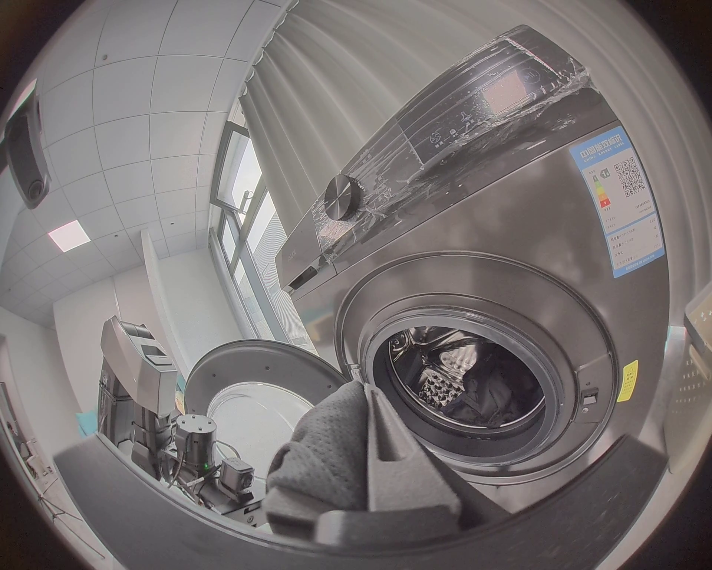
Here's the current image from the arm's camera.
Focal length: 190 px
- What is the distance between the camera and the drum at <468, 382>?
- Roughly 0.40 m
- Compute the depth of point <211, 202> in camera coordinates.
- Roughly 2.33 m
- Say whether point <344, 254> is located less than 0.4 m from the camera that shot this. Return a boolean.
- True
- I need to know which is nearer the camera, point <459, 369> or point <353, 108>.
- Point <459, 369>
